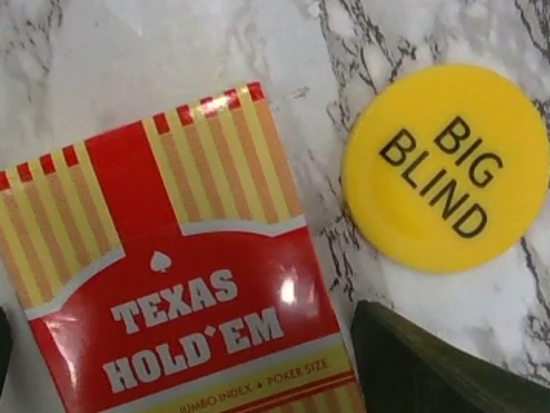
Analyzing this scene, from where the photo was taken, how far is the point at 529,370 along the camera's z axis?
0.166m

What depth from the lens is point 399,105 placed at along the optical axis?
0.148m

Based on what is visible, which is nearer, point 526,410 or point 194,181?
point 526,410

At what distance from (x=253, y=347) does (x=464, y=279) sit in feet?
0.200

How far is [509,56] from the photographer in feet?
0.507

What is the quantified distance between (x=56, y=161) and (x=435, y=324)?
0.337 feet

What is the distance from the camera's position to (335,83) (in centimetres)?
15.0

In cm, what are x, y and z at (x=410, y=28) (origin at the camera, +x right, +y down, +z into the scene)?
(3.2, -4.2, 15.1)

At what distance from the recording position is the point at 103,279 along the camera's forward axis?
0.415 ft

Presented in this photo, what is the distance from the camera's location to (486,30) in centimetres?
15.3

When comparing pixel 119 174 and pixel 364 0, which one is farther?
pixel 364 0

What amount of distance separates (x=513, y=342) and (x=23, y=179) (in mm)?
129

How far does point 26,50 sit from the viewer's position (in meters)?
0.139

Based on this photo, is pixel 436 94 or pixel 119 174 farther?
pixel 436 94

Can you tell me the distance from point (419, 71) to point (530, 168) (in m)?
0.036

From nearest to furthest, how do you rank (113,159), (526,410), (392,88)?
(526,410), (113,159), (392,88)

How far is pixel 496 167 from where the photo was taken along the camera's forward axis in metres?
0.152

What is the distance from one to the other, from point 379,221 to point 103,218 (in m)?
0.067

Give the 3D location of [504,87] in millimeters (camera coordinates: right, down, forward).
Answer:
(53, -28, 151)

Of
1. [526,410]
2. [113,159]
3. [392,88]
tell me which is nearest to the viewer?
[526,410]

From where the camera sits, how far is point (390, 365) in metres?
0.121

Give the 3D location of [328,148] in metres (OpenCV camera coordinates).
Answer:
(0.013, -0.014, 0.151)
